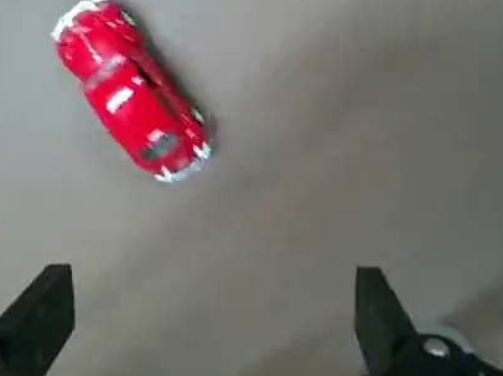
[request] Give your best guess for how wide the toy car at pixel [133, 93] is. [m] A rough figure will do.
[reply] About 0.04 metres.
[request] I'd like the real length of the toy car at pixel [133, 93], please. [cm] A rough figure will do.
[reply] Somewhere around 11 centimetres.
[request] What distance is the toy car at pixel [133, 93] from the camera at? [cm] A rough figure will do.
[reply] 26 centimetres.
